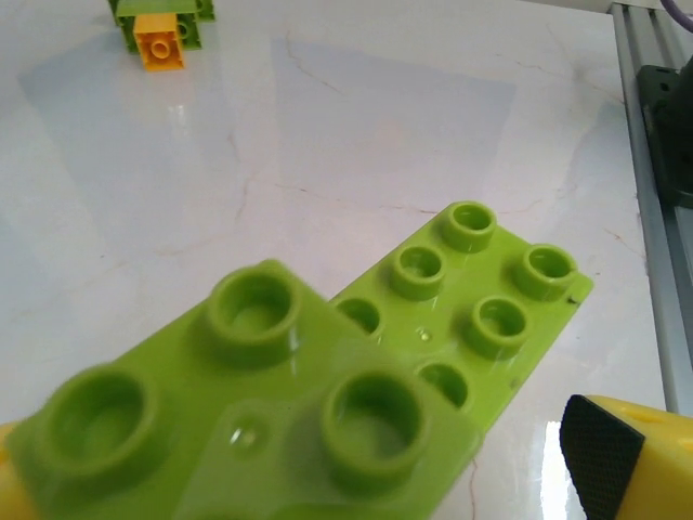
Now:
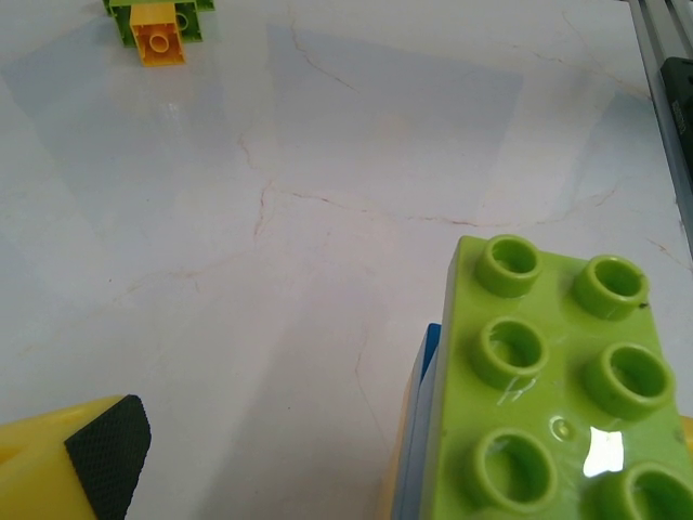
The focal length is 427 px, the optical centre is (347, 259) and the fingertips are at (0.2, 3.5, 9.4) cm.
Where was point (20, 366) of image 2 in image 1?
[14, 329]
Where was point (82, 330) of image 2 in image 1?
[73, 300]
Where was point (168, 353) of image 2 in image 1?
[149, 320]
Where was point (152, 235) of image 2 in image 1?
[142, 218]
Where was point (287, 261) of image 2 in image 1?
[263, 242]
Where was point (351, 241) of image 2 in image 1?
[323, 225]
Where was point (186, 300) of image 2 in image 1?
[169, 274]
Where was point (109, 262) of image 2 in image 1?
[102, 241]
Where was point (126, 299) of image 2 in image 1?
[114, 273]
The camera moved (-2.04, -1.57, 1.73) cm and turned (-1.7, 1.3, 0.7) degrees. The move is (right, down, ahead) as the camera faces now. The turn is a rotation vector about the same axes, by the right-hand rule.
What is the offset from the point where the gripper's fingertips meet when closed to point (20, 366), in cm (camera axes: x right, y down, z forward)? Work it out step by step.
Same point in image 1: (14, 329)
Lens distortion: small
Without the rotation = (14, 329) rotated by (1.7, -1.3, -0.7) degrees = (1, 321)
Parallax in y = 321 − 366 = -45 px
Pixels from centre = 321 − 259 = 62 px
Depth = (focal length × move down − pixels from centre × move ahead) ÷ parallax = (427 × (-1.57) − 62 × 1.73) ÷ (-45) = (-670.39 − 107.26) ÷ (-45) = -777.65 ÷ (-45) = 17.3 cm
Right of the camera ≈ -13.4 cm
Down from the camera ≈ 4.4 cm
Offset = (right, down, depth) − fingertips = (-13.4, 4.4, 17.3) − (0.2, 3.5, 9.4) = (-13.6, 0.9, 7.9) cm
Between the fingers? no
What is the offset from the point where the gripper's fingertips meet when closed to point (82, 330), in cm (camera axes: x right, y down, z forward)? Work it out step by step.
Same point in image 1: (73, 300)
Lens distortion: small
Without the rotation = (73, 300) rotated by (1.7, -1.3, -0.7) degrees = (60, 291)
Parallax in y = 291 − 330 = -39 px
Pixels from centre = 291 − 259 = 32 px
Depth = (focal length × move down − pixels from centre × move ahead) ÷ parallax = (427 × (-1.57) − 32 × 1.73) ÷ (-39) = (-670.39 − 55.36) ÷ (-39) = -725.75 ÷ (-39) = 18.6 cm
Right of the camera = (x − centre x) × depth ÷ focal length = (82 − 347) × 18.6 ÷ 427 = -11.5 cm
Down from the camera = (y − centre y) × depth ÷ focal length = (330 − 259) × 18.6 ÷ 427 = 3.1 cm
Offset = (right, down, depth) − fingertips = (-11.5, 3.1, 18.6) − (0.2, 3.5, 9.4) = (-11.7, -0.4, 9.2) cm
Between the fingers? no
